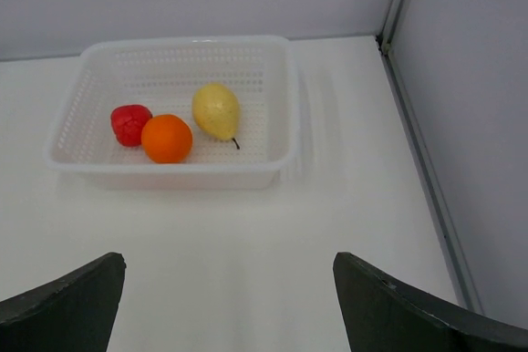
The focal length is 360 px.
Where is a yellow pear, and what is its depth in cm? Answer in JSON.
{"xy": [214, 103], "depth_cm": 54.4}
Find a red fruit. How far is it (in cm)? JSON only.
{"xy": [129, 119], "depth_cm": 55.1}
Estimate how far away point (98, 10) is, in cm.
68.3
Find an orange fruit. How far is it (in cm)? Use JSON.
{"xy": [168, 141], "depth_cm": 52.0}
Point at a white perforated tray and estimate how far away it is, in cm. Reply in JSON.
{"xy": [158, 74], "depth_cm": 63.1}
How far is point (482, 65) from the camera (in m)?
0.427
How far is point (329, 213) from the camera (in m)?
0.515
